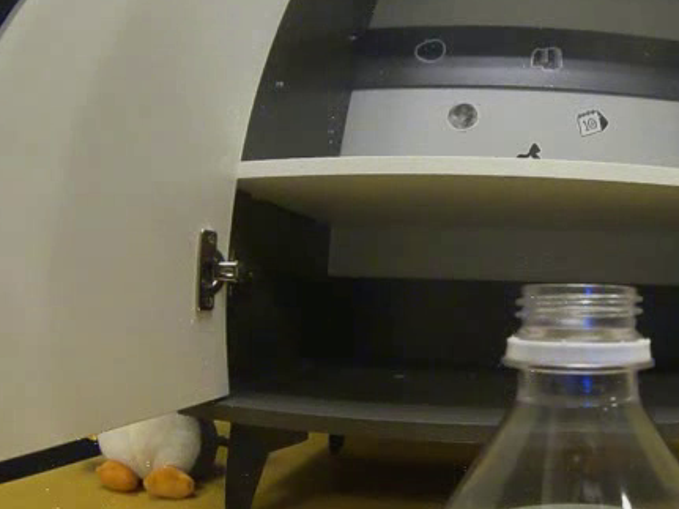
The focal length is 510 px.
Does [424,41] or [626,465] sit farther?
[424,41]

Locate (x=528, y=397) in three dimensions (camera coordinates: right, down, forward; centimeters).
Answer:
(4.0, 3.6, 10.1)

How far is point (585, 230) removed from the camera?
52.5 cm

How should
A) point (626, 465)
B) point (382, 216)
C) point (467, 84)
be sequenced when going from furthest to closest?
1. point (467, 84)
2. point (382, 216)
3. point (626, 465)

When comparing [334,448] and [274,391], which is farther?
[334,448]

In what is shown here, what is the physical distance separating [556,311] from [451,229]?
1.621 ft

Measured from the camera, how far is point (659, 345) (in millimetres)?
501

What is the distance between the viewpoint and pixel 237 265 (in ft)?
1.270

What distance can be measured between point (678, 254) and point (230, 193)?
48.8 centimetres

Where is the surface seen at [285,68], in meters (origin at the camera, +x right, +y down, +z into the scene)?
(-0.069, -0.194, 0.460)

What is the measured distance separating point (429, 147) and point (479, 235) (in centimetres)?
15.0

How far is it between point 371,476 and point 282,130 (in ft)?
1.337

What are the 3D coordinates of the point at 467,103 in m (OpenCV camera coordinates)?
(0.148, -0.221, 0.621)

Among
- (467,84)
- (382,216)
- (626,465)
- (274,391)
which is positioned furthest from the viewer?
(467,84)

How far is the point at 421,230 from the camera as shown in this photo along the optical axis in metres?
0.600

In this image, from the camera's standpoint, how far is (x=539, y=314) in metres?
0.101

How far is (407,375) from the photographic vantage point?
512mm

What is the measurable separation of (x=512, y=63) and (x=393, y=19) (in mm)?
197

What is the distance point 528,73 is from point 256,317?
470 millimetres

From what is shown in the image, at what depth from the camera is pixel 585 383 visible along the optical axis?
91mm

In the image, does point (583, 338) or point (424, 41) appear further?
point (424, 41)

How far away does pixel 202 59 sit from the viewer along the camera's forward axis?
1.058 ft

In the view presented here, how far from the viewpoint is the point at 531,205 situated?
0.422 metres
